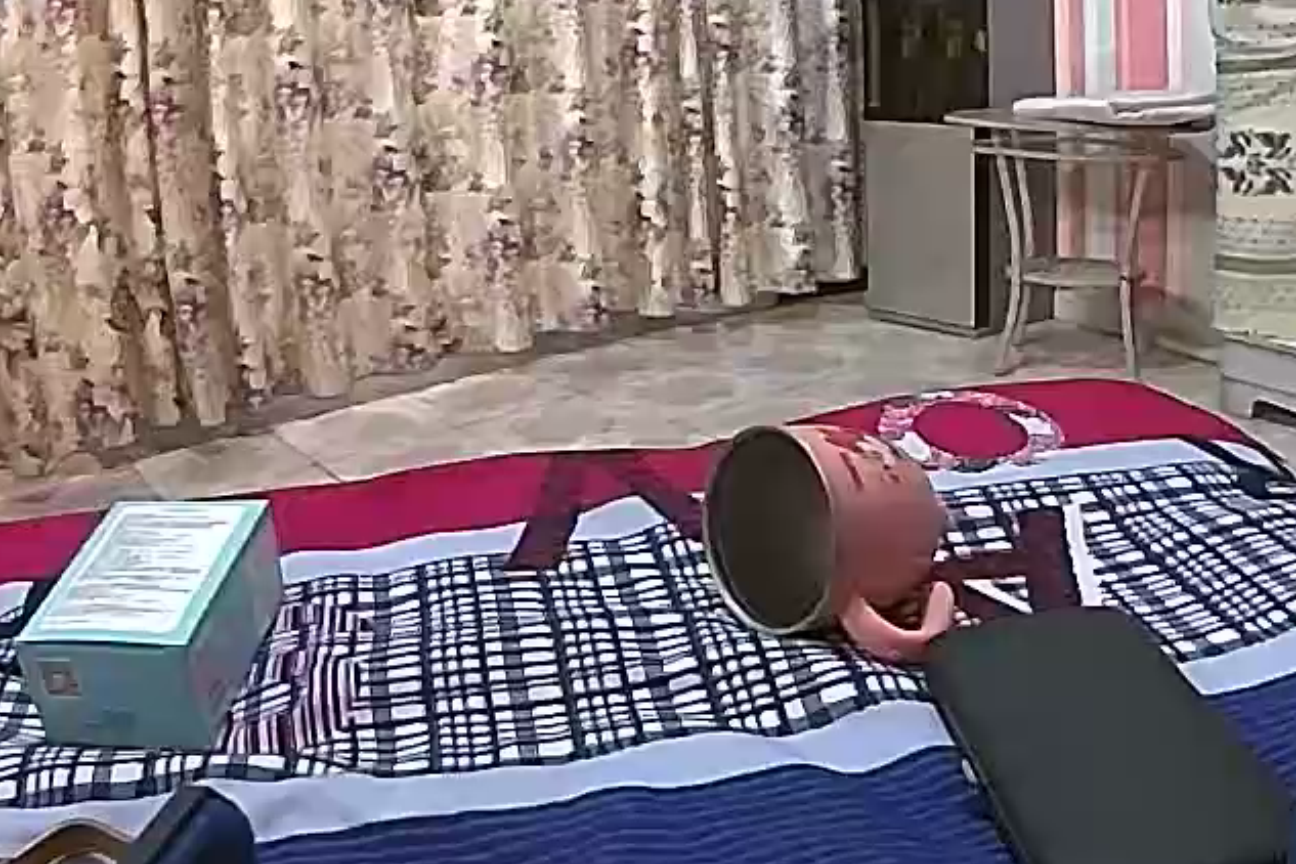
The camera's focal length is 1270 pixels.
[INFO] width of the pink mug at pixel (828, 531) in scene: 9.2 centimeters
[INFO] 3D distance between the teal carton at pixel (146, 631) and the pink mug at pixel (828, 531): 24.2 centimeters
